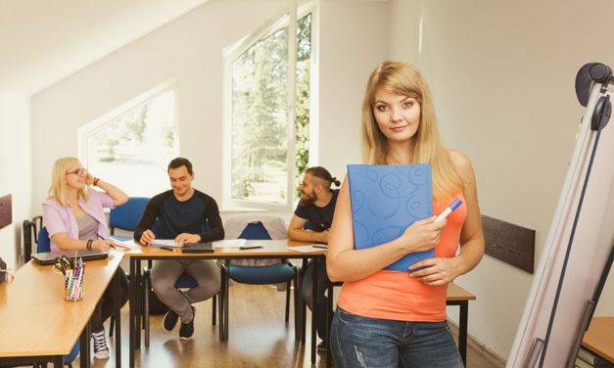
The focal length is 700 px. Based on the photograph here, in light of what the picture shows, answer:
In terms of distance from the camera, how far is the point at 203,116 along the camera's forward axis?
21.9ft

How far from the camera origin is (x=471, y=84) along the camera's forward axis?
489 centimetres

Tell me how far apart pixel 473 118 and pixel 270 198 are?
102 inches

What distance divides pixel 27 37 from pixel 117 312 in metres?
1.65

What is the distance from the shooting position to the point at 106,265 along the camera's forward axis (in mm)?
3762

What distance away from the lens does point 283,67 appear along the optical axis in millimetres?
6707

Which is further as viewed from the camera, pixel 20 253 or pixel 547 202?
pixel 20 253

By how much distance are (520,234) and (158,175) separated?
13.0 feet

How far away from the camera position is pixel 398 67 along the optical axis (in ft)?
4.93

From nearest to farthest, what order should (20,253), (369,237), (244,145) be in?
1. (369,237)
2. (20,253)
3. (244,145)

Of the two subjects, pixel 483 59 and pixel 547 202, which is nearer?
pixel 547 202

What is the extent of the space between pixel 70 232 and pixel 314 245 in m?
1.54

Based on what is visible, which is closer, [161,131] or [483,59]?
[483,59]

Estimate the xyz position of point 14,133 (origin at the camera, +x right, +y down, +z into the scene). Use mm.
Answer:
(-2328, -401, 5543)

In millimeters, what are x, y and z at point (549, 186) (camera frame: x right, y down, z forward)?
(1298, 13, 3727)

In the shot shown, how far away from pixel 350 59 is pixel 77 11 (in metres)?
3.32

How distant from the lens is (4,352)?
85.3 inches

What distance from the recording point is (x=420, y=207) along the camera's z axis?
1.49 meters

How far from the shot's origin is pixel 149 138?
6.92 m

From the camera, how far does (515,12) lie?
4.24m

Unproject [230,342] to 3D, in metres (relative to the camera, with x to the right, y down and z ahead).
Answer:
(-0.53, 1.11, 4.88)

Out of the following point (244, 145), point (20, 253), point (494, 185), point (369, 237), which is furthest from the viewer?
point (244, 145)

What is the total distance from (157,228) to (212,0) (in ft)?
8.56
